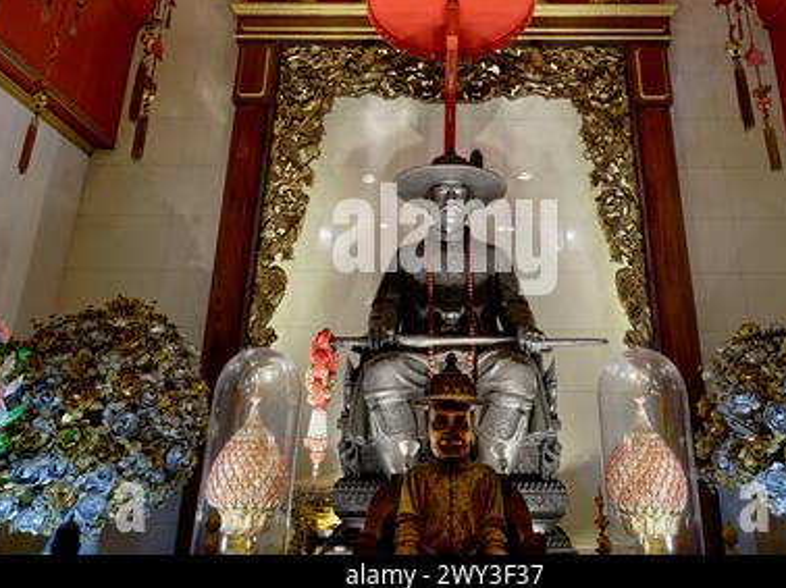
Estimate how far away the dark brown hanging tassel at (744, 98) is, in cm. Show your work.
Edges: (737, 59), (750, 129)
Real size ~ 27.1 cm
Apparent size = sqrt((750 - 737)**2 + (129 - 59)**2) = 71 px
Focal length ~ 600 px
Distance = focal length * real size / apparent size = 600 * 27.1 / 71 = 229.0 cm
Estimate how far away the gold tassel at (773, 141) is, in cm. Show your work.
Edges: (767, 118), (776, 171)
Real size ~ 19.7 cm
Apparent size = sqrt((776 - 767)**2 + (171 - 118)**2) = 54 px
Distance = focal length * real size / apparent size = 600 * 19.7 / 54 = 218.9 cm
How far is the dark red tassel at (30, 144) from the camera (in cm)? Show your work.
Edges: (36, 114), (21, 174)
Real size ~ 20.4 cm
Apparent size = sqrt((36 - 21)**2 + (174 - 114)**2) = 62 px
Distance = focal length * real size / apparent size = 600 * 20.4 / 62 = 197.4 cm
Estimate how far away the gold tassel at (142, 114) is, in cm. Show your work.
Edges: (150, 77), (135, 160)
Real size ~ 32.8 cm
Apparent size = sqrt((150 - 135)**2 + (160 - 77)**2) = 84 px
Distance = focal length * real size / apparent size = 600 * 32.8 / 84 = 234.3 cm
